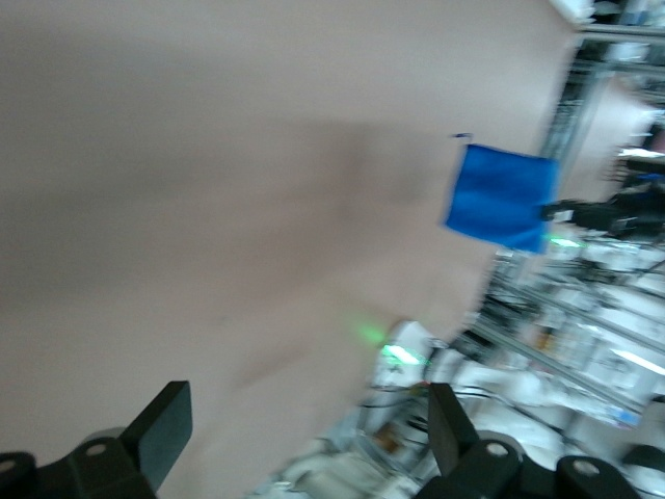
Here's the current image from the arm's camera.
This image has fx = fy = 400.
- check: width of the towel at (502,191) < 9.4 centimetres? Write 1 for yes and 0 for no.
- 0
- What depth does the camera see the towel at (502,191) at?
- 67.2 centimetres.
